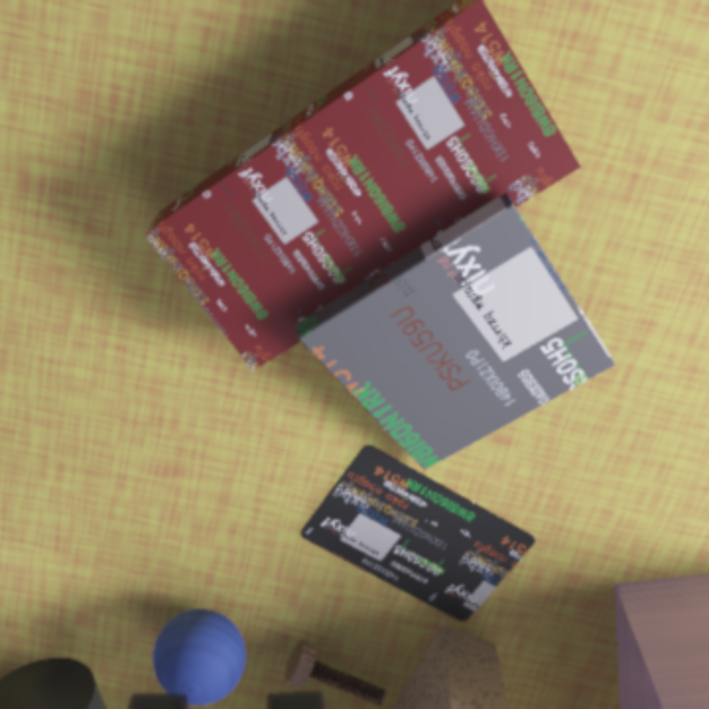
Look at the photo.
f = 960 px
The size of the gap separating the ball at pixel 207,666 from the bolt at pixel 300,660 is 21 millimetres.
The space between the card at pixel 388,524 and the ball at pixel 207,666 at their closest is 49 millimetres.
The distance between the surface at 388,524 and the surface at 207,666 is 95 millimetres.
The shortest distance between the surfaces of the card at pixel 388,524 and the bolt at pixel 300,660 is 44 millimetres.
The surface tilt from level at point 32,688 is 90°.
